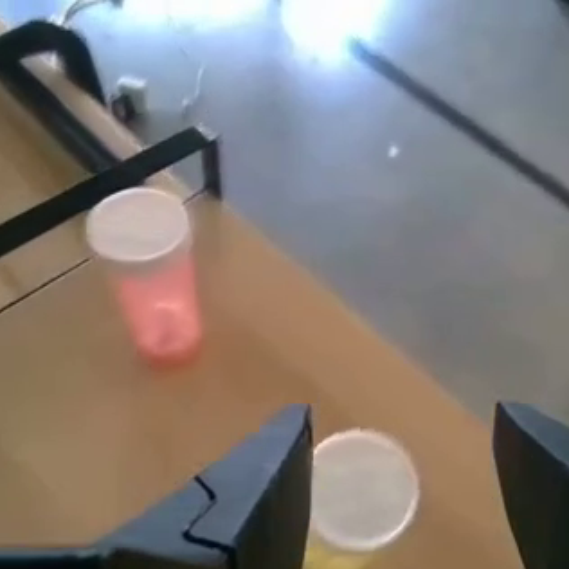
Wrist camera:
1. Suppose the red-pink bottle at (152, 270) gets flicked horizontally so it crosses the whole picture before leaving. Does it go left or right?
right
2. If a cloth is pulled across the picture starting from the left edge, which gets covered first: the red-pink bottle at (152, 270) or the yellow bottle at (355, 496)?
the red-pink bottle
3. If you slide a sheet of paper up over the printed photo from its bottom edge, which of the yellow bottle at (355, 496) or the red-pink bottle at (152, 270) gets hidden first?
the yellow bottle
